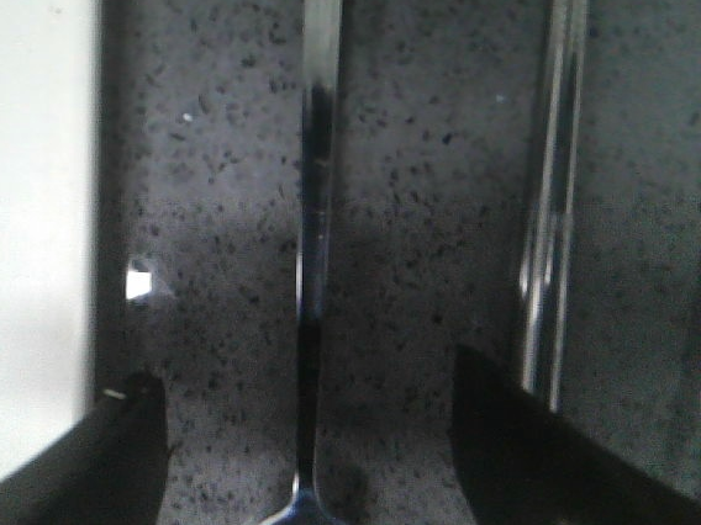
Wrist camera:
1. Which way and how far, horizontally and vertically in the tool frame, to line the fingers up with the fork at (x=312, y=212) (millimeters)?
1 left, 29 up
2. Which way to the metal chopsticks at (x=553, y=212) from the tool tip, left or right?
right
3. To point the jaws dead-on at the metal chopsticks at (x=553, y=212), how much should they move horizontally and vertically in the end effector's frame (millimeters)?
55 right, 29 up
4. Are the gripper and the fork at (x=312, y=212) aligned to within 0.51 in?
No.
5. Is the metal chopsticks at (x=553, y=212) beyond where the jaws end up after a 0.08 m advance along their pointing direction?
No.
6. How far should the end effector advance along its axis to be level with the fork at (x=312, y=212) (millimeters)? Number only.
35
